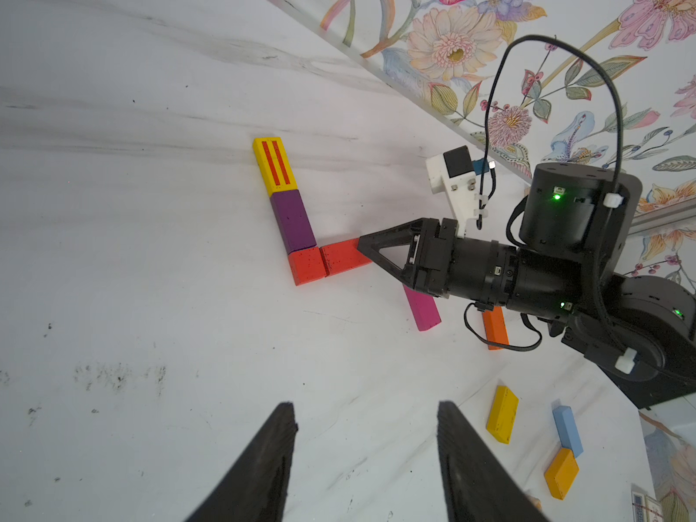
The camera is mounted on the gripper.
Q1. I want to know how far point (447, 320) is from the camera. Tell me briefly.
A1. The photo places point (447, 320) at a depth of 38.1 cm.

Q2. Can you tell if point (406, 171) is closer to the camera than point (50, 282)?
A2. nope

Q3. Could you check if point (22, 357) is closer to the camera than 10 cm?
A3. nope

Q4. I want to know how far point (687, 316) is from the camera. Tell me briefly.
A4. Measured from the camera, point (687, 316) is 18.2 cm away.

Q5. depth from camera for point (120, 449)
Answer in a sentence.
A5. From the viewpoint of this photo, point (120, 449) is 21.4 cm away.

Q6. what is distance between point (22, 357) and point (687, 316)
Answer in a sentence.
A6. The actual distance between point (22, 357) and point (687, 316) is close to 43.9 cm.

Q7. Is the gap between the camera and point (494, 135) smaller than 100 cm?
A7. yep

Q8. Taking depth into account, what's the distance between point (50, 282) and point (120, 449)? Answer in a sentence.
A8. Taking depth into account, point (50, 282) and point (120, 449) are 11.9 cm apart.

